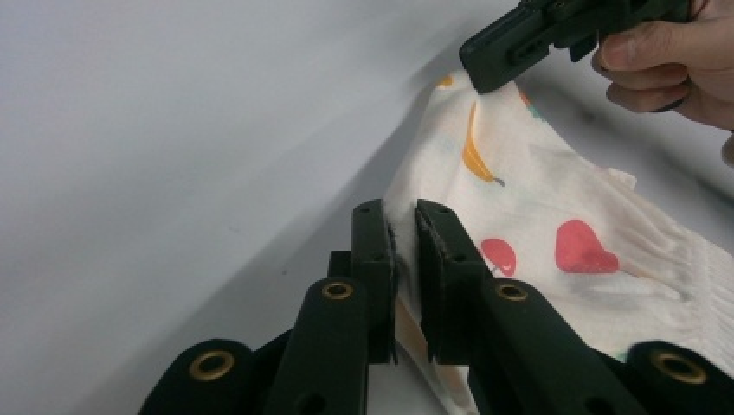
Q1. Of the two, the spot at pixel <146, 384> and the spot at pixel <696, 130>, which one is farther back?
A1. The spot at pixel <696, 130>

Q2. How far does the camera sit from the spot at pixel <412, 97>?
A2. 19.7 centimeters

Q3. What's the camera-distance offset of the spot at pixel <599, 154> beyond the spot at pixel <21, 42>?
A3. 10.9 centimeters

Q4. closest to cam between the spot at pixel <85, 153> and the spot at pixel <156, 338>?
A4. The spot at pixel <156, 338>

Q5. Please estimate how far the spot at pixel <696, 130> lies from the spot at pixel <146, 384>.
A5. 43.5 centimeters

